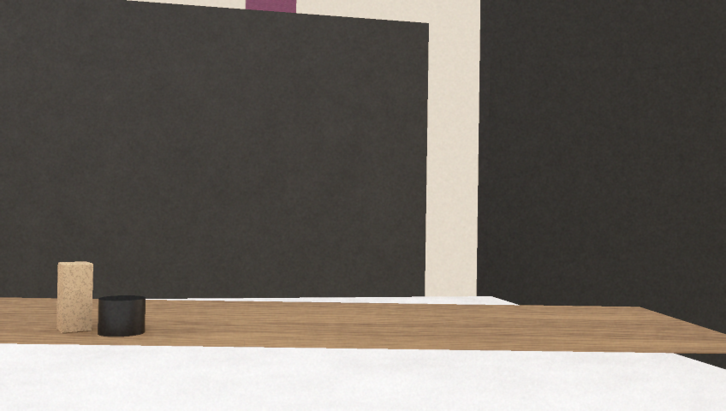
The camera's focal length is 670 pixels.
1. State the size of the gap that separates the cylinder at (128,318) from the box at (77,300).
Approximately 0.8 cm
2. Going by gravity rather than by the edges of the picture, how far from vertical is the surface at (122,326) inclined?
Approximately 0 deg
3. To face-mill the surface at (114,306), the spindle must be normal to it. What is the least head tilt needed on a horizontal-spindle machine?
Approximately 0 deg
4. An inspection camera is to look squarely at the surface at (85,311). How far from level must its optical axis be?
Approximately 0 deg
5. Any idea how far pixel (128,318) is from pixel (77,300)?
Approximately 4.5 cm
